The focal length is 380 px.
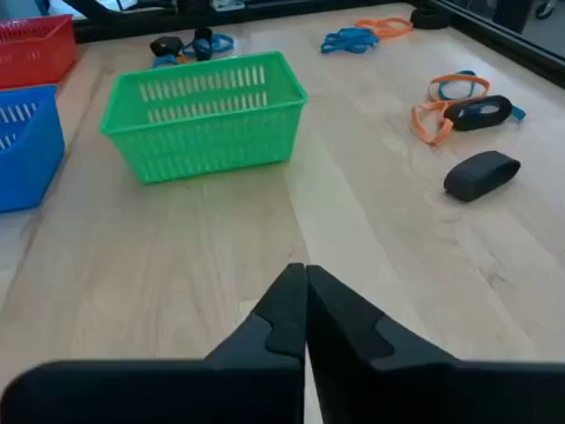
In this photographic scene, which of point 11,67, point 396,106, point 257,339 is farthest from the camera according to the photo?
point 11,67

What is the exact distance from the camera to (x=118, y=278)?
0.235 m

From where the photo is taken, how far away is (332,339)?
0.075m

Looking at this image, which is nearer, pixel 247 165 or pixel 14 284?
pixel 14 284

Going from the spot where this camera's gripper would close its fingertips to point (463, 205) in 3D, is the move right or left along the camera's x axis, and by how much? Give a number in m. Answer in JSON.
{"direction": "right", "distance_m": 0.119}

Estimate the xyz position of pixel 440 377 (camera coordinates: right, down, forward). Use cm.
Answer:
(1.6, 1.7, 3.9)

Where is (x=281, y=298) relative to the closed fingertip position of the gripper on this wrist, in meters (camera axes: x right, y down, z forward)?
(-0.007, -0.001, -0.028)

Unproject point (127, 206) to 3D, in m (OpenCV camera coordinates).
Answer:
(-0.119, -0.004, 0.288)

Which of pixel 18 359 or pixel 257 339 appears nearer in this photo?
pixel 257 339

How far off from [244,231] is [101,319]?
0.338 ft

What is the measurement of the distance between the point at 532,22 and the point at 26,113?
387.9 cm

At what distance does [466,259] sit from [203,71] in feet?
0.890

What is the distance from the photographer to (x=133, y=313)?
215mm

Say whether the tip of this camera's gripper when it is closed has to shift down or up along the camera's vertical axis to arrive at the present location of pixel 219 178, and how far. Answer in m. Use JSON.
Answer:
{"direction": "up", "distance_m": 0.047}

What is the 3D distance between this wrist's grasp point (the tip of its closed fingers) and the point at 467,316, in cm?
13.7

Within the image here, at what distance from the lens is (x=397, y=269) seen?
0.755ft

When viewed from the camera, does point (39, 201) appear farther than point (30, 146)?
Yes

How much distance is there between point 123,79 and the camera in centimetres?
33.5

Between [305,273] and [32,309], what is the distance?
0.202 m

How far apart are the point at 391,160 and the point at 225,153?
135mm

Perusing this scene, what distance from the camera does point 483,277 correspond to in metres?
0.223

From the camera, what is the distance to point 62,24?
500 mm

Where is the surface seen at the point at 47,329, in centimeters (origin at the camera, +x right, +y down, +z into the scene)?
(-13.3, 6.6, 21.0)

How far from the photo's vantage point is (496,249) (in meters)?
0.238

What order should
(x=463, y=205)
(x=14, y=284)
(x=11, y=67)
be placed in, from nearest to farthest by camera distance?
(x=14, y=284) → (x=463, y=205) → (x=11, y=67)

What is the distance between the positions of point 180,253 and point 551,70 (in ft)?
1.372

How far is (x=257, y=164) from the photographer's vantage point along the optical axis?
0.313 m
